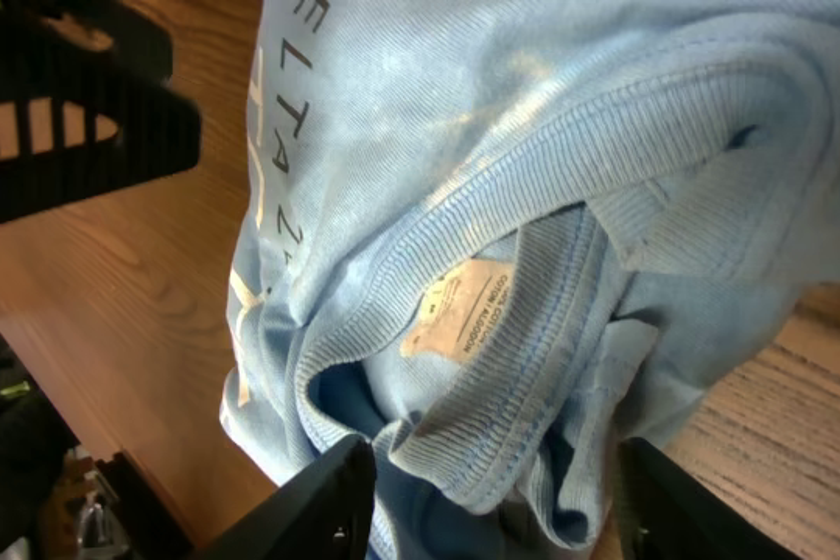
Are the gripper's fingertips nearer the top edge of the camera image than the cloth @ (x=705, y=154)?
no
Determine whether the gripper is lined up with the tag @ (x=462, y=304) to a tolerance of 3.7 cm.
yes
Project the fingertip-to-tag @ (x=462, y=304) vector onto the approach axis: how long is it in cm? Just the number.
3.6
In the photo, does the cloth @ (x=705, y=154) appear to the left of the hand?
no
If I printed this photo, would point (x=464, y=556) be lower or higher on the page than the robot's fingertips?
lower
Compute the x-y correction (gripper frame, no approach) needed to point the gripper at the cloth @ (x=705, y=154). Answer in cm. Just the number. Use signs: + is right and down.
[4.0, -5.3]
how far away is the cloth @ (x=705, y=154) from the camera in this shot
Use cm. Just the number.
9.5
